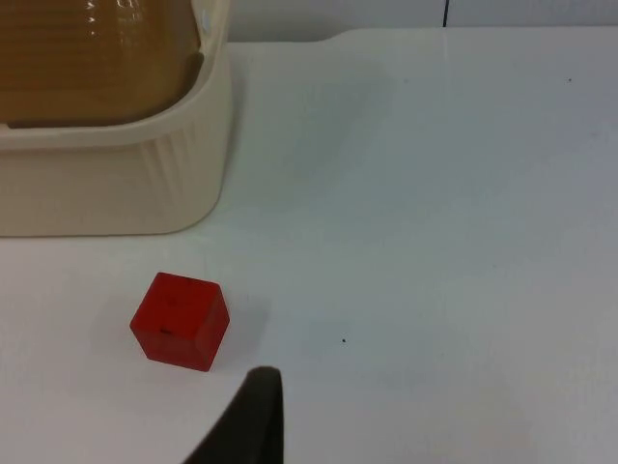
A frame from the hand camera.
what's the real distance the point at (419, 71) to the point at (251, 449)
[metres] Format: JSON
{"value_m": 0.659}
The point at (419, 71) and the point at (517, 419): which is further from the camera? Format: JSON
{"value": "point at (419, 71)"}
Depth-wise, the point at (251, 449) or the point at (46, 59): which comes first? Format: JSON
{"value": "point at (251, 449)"}
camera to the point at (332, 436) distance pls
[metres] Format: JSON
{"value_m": 0.412}
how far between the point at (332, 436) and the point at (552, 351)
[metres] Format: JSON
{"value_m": 0.177}
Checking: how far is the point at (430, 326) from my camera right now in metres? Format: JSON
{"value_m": 0.463}
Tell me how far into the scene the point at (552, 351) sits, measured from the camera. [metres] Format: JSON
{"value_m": 0.444}
